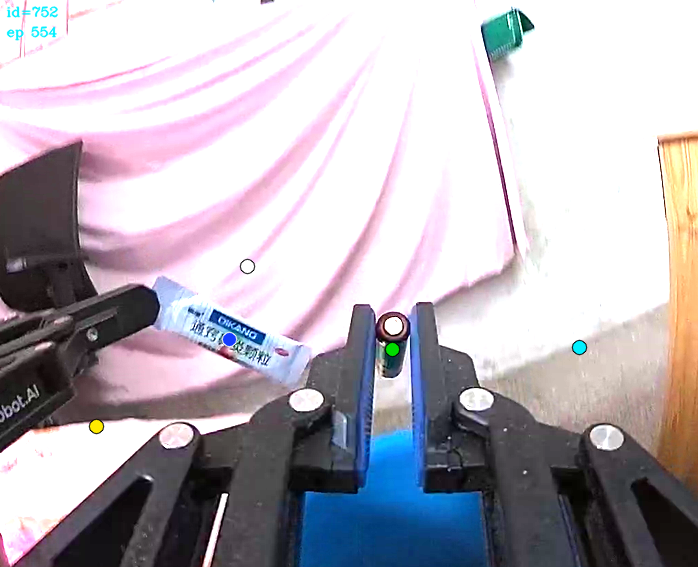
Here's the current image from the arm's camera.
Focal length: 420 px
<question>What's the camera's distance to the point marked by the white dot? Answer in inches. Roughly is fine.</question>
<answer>It's roughly 44 inches from the lens.</answer>
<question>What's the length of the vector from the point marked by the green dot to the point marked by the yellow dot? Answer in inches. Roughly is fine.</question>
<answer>Around 19 inches, point to point.</answer>
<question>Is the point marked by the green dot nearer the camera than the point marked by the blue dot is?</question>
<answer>yes</answer>
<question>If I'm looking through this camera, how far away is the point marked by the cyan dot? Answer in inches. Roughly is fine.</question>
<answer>52 inches, roughly.</answer>
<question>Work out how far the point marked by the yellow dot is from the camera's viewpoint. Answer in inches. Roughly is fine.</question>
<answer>It's 17 inches away.</answer>
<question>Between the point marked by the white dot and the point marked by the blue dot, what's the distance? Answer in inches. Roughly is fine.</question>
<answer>It comes to 37 inches.</answer>
